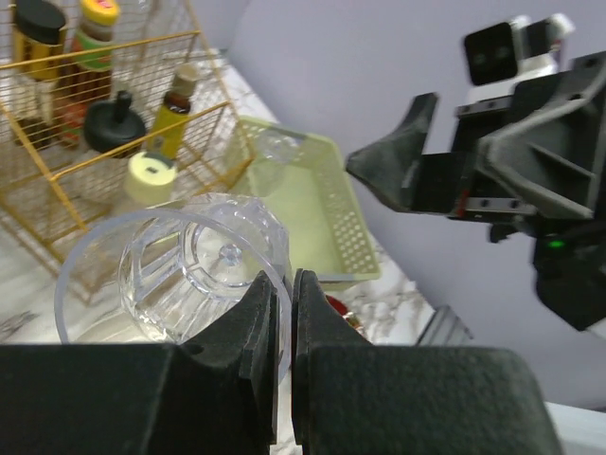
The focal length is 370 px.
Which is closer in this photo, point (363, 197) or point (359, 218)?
point (359, 218)

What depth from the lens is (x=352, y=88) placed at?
2.365 feet

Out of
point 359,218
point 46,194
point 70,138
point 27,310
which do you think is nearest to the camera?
point 27,310

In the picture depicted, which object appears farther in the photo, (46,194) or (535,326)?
(535,326)

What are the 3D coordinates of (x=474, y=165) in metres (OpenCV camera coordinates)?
(0.124, -0.049, 0.272)

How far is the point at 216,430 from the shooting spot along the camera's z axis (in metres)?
0.051

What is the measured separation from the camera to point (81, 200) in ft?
1.544

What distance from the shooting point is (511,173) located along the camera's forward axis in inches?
7.08

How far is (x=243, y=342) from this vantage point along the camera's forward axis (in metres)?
0.078

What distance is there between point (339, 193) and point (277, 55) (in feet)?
1.119

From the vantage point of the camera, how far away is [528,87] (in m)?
0.251

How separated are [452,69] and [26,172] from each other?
636 millimetres

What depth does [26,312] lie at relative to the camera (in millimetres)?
385

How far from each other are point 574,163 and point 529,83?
76 millimetres

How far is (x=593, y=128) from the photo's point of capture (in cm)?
20.7

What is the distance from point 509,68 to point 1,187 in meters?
0.537

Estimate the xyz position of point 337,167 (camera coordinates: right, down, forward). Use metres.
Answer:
(0.059, -0.123, 0.705)

